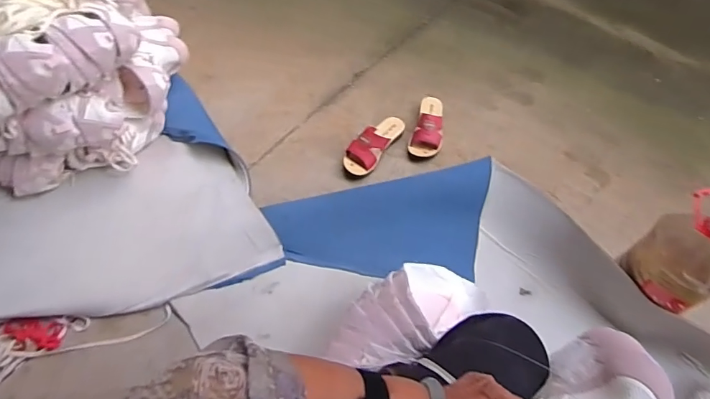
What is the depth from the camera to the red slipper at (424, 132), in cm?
123.8
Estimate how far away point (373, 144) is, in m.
1.145
